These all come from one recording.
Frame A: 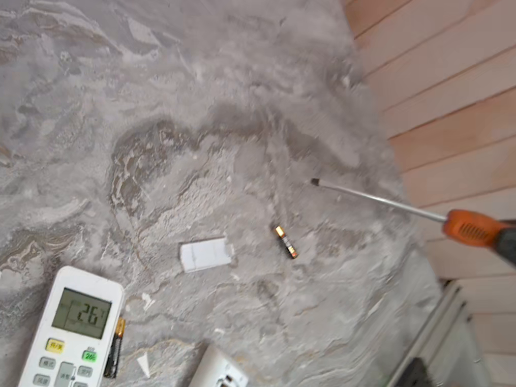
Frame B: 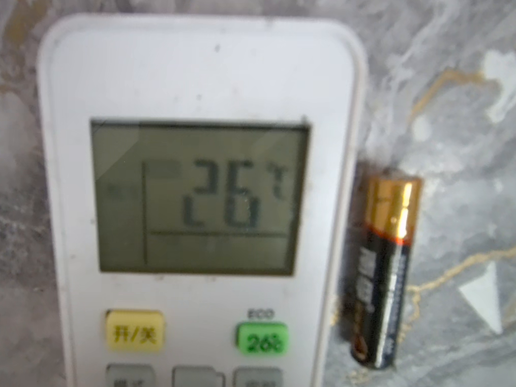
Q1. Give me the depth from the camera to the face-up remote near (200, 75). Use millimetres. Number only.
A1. 57

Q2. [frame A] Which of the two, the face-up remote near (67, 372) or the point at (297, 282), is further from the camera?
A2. point at (297, 282)

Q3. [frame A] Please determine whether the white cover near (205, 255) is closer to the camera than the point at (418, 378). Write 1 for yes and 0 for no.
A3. 1

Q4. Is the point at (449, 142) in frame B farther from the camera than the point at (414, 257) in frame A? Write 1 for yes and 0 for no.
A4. 0

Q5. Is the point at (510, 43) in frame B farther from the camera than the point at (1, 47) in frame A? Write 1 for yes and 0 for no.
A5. 0

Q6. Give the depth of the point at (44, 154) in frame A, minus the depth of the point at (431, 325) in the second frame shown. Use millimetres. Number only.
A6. 148

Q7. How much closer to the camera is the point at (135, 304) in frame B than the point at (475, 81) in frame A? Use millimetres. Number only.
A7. 576

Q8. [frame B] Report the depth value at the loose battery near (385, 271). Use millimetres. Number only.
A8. 82

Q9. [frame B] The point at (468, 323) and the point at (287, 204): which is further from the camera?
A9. point at (468, 323)

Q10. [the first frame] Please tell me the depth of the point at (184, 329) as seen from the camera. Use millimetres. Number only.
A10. 298

